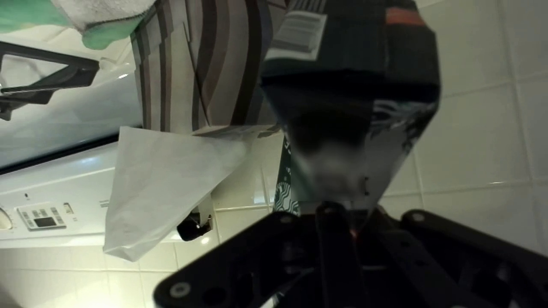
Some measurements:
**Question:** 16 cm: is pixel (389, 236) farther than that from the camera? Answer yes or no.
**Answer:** no

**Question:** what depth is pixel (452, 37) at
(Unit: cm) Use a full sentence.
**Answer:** From the viewpoint of this photo, pixel (452, 37) is 35 cm away.

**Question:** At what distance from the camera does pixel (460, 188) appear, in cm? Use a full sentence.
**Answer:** Pixel (460, 188) sits 36 cm from the camera.

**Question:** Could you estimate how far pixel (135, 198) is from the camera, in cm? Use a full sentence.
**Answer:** In camera coordinates, pixel (135, 198) has a depth of 21 cm.

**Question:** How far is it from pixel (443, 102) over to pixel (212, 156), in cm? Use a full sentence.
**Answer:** The actual distance between pixel (443, 102) and pixel (212, 156) is close to 27 cm.

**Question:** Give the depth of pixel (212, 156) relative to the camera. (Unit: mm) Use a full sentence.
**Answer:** The range from the camera to pixel (212, 156) is 233 mm.

